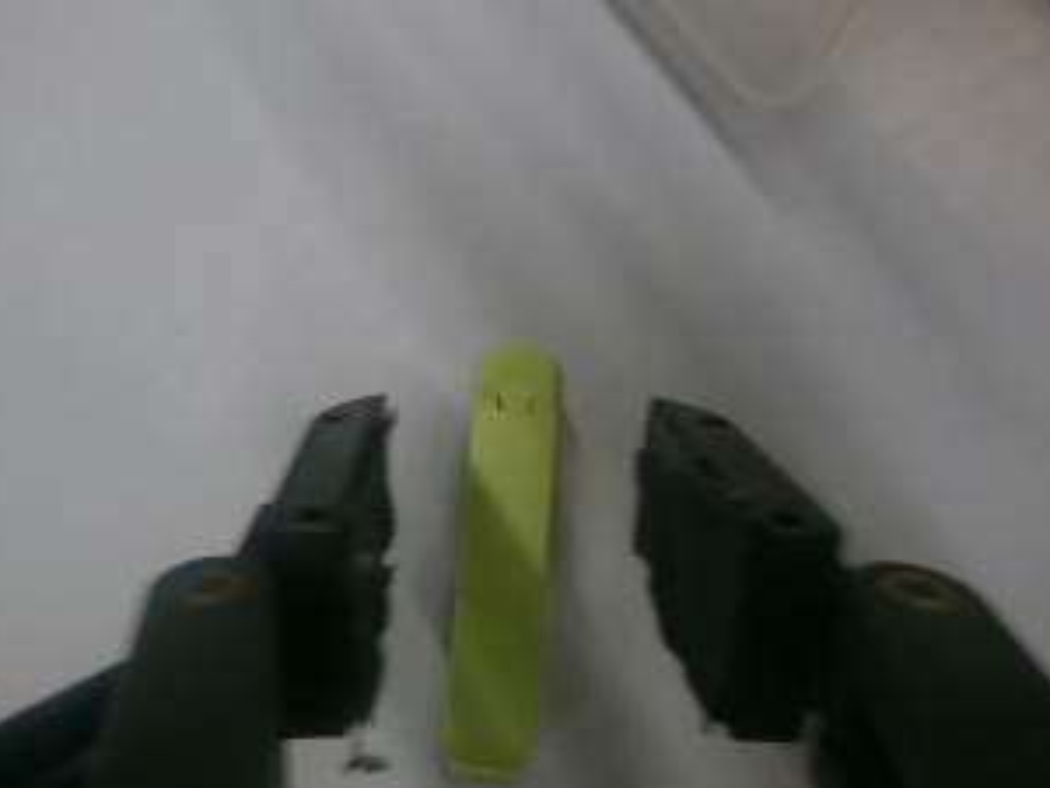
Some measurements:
Q1. What's the z-distance of the thin green strip from the camera? A rough figure will do.
A1. 0.12 m

Q2. Figure out the length of the thin green strip. A rough figure will do.
A2. 0.07 m

